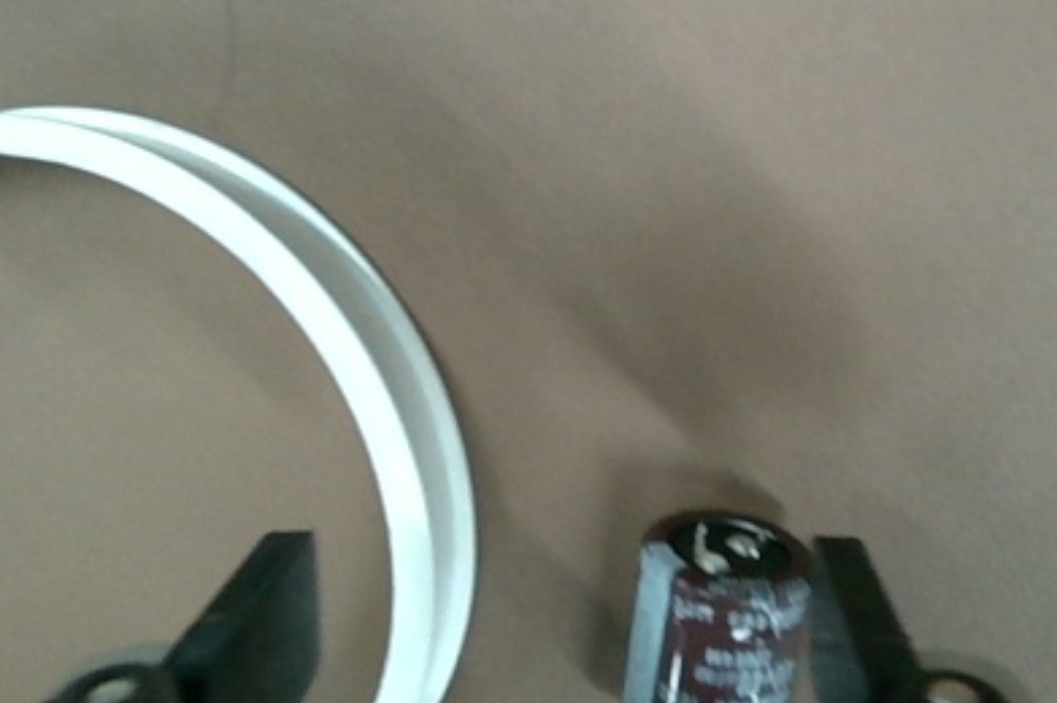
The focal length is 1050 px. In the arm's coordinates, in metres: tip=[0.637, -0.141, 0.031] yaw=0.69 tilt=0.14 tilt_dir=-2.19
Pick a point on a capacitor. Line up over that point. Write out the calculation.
Capacitor: pixel (715, 669)
Spot straight below the gripper: (601, 514)
Offset right in the image: about 0.023 m
Offset up in the image: about -0.014 m
Image right, in the arm's axes = (cos(yaw), sin(yaw)) = (cos(0.69), sin(0.69)) = (0.771, 0.637)
Image up, in the arm's axes = (-sin(yaw), cos(yaw)) = (-0.637, 0.771)
Move = offset right * image right + offset up * image up = 0.023 * (0.771, 0.637) + (-0.014) * (-0.637, 0.771) = (0.027, 0.004) m
Target = tip + move = (0.637, -0.141) + (0.027, 0.004) = (0.664, -0.137) m
Length of the move = sqrt(0.027^2 + 0.004^2) = 0.027 m
Lined up already (within 0.02 m)? 0.027 >= 0.02, so no
